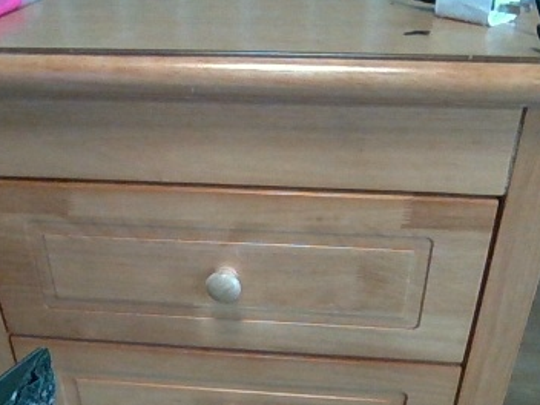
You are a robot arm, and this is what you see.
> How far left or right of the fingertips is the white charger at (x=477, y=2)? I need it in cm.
right: 15.1 cm
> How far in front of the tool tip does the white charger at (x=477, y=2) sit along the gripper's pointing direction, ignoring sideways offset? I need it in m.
0.362 m
